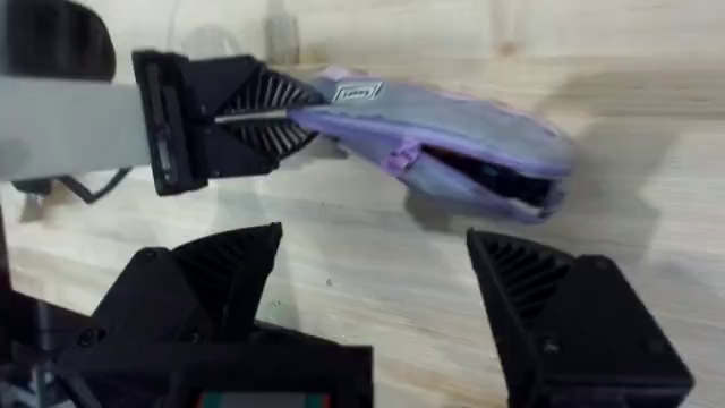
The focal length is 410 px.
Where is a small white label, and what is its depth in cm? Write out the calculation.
Pixel: (354, 91)
Opposite edges: (336, 92), (378, 91)
Size in pixels = sqrt((378 - 336)**2 + (92 - 91)**2) = 42 px
True size ~ 3.3 cm
Depth = focal length * true size / size in pixels = 410 * 3.3 / 42 = 32.2 cm
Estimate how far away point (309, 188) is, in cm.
42.5
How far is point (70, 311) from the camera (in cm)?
66.0
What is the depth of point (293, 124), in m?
0.30
